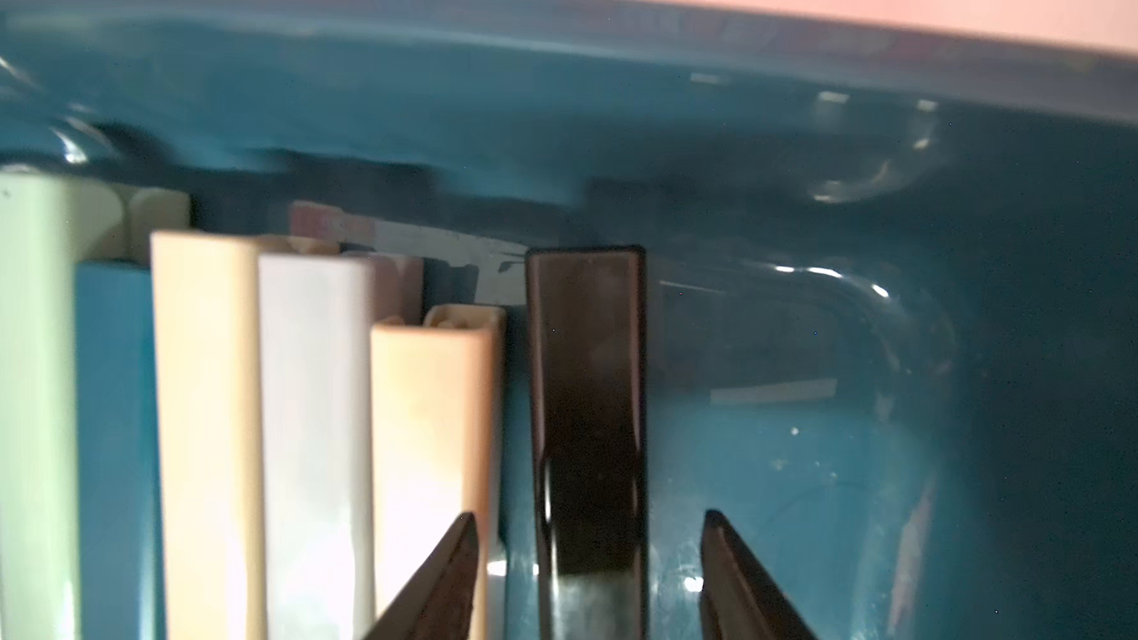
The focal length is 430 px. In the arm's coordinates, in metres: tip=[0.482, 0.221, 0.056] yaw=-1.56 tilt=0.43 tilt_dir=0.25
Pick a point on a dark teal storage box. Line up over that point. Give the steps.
Dark teal storage box: at (973, 394)
Spot straight below the gripper: (602, 515)
Gap right in the image ≈ 0.092 m
Gap up in the image ≈ 0.027 m
Image right, in the arm's axes = (cos(yaw), sin(yaw)) = (cos(-1.56), sin(-1.56)) = (0.011, -1.000)
Image up, in the arm's axes = (-sin(yaw), cos(yaw)) = (1.000, 0.011)
Move = gap right × image right + gap up × image up = 0.092 × (0.011, -1.000) + 0.027 × (1.000, 0.011) = (0.028, -0.092) m
Goal = tip + move = (0.482, 0.221) + (0.028, -0.092) = (0.510, 0.129) m
Distance to move = √(0.028² + (-0.092)²) = 0.096 m
Lined up to begin with (within 0.02 m)? 0.096 ≥ 0.02, so no
